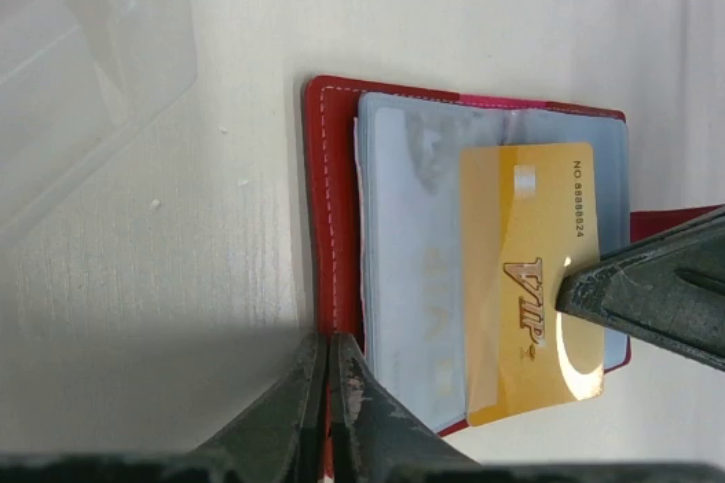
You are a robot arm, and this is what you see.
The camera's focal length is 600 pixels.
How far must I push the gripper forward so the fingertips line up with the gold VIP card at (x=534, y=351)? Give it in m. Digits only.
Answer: 0.020
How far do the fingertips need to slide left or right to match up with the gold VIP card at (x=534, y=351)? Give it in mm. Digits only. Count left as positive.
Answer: -66
